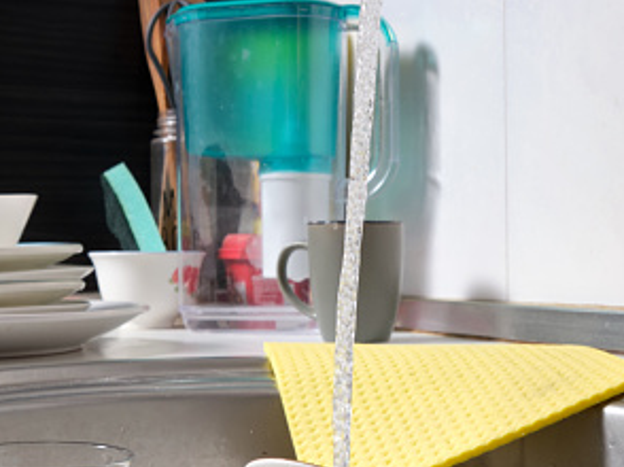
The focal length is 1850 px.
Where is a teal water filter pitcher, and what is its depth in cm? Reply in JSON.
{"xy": [264, 143], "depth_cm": 134.0}
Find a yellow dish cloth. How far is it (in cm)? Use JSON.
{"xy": [440, 400], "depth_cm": 101.2}
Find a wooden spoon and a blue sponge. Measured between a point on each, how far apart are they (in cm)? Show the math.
Wooden spoon: at (158, 37), depth ≈ 152.9 cm
Blue sponge: at (130, 213), depth ≈ 142.7 cm
Offset across the image ≈ 14.5 cm
Depth offset = 152.9 - 142.7 = 10.2 cm
Straight-line distance = sqrt(offset across the image^2 + depth offset^2) = sqrt(14.5^2 + 10.2^2) = 17.7 cm
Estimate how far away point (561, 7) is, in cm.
119.1
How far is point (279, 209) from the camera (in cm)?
132.5
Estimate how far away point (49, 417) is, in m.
1.04
